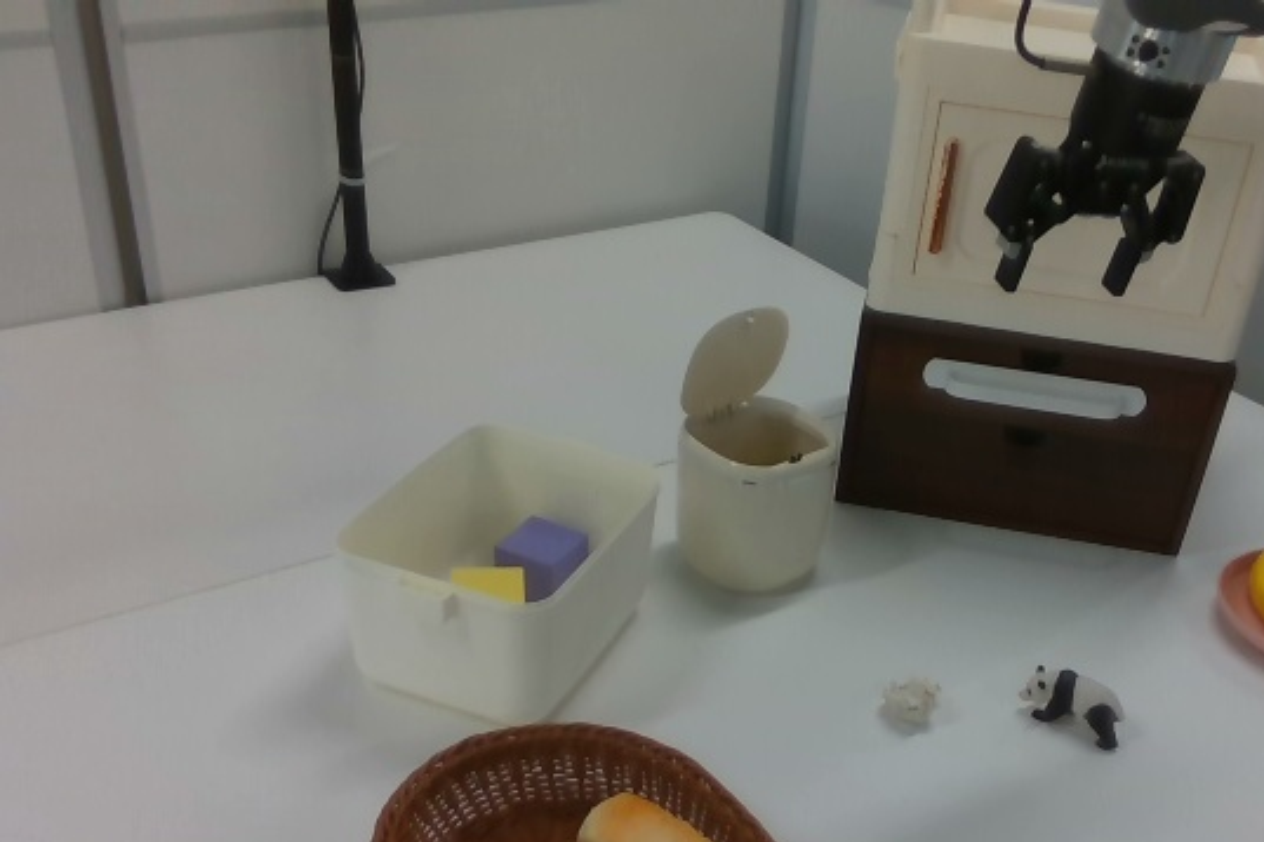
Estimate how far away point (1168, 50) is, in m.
0.880
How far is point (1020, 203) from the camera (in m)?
0.953
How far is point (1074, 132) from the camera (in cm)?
94.5
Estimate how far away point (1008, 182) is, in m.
0.959
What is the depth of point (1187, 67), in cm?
88.6
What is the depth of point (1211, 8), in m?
0.736
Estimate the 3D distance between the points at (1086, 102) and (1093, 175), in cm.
4.9
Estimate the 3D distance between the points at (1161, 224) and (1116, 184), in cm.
7.0
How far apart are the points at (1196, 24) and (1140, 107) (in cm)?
15.6
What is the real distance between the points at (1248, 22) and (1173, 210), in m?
0.288
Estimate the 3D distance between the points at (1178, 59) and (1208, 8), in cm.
15.0
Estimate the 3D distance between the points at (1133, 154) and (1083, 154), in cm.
3.4
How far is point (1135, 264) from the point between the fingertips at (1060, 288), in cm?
5.5
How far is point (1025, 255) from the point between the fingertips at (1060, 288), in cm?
5.8
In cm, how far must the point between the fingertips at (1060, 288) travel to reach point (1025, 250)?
6.0
